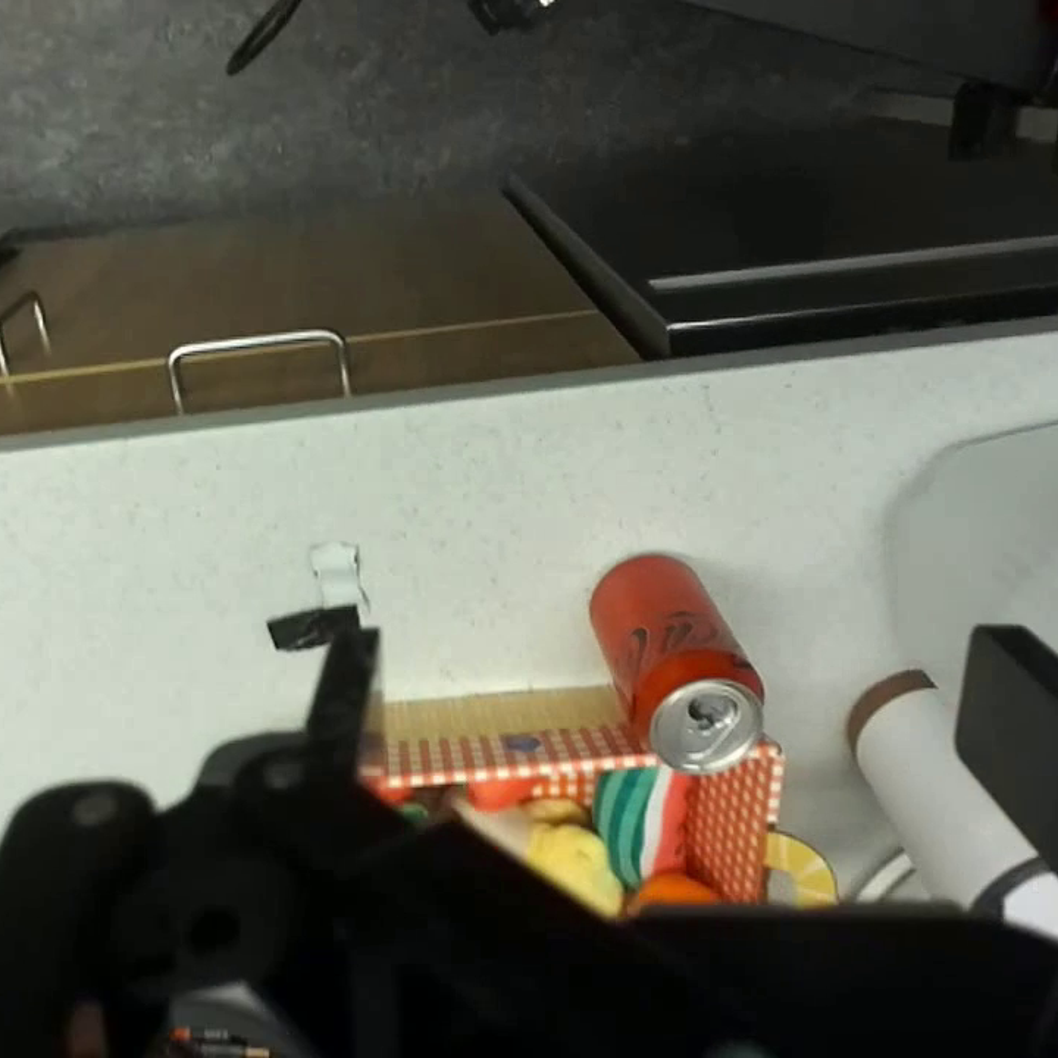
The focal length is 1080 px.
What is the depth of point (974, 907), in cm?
51.8
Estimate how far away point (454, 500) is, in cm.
58.1
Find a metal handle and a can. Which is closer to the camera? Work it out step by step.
Metal handle: pixel (278, 340), depth ≈ 67.8 cm
Can: pixel (689, 685), depth ≈ 49.9 cm
Comparison: 49.9 < 67.8
Closer: can
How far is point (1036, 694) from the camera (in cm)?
13.8
